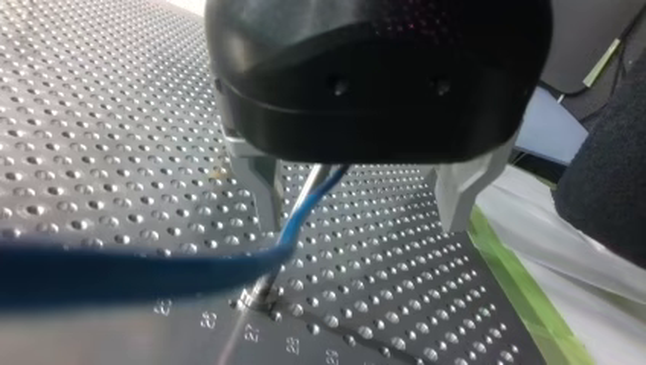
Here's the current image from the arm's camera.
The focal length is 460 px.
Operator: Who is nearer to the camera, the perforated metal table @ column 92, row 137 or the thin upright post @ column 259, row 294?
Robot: the thin upright post
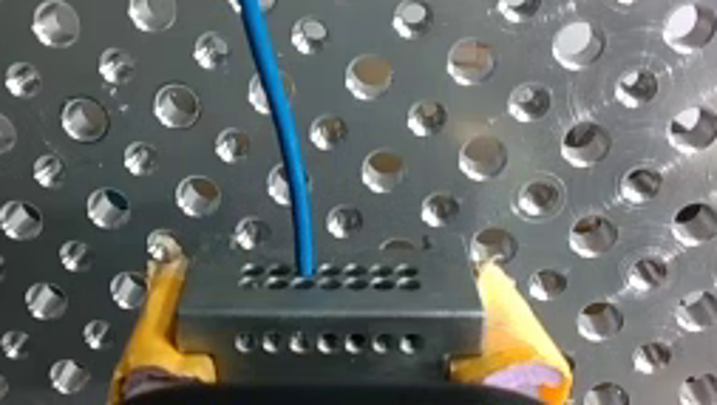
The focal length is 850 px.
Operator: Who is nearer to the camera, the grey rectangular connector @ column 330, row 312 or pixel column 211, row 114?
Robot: the grey rectangular connector @ column 330, row 312
